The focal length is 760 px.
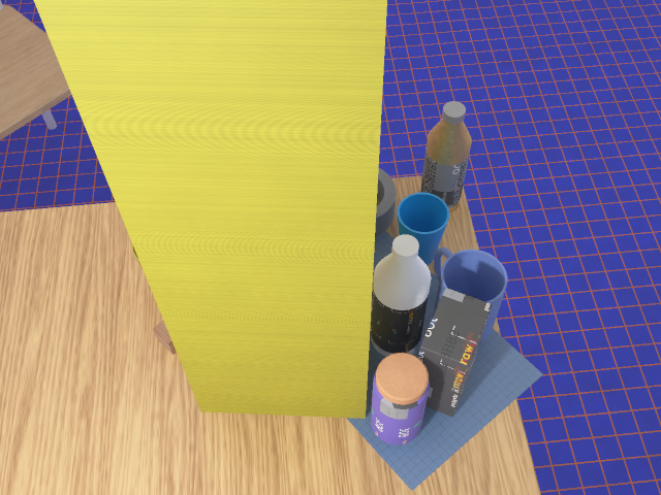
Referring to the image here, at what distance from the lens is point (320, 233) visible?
2.101 feet

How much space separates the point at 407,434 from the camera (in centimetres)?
91.9

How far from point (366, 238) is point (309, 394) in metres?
0.335

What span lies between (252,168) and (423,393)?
1.280 feet

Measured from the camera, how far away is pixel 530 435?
1818 mm

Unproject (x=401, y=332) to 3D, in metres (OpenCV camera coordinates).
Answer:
(0.089, 0.107, 0.957)

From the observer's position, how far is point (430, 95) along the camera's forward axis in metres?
2.473

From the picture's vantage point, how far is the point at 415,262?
0.875m

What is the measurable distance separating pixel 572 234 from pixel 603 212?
0.127 meters

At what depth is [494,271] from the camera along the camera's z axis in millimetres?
990

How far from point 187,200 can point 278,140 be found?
10.8cm

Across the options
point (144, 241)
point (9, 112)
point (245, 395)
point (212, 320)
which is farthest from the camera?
point (9, 112)

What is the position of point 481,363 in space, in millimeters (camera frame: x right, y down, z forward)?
(201, 154, 1012)

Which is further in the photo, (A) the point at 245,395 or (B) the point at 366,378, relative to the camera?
(A) the point at 245,395

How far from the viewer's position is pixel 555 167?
229.0 cm

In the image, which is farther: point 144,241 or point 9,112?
point 9,112

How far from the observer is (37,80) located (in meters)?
1.881
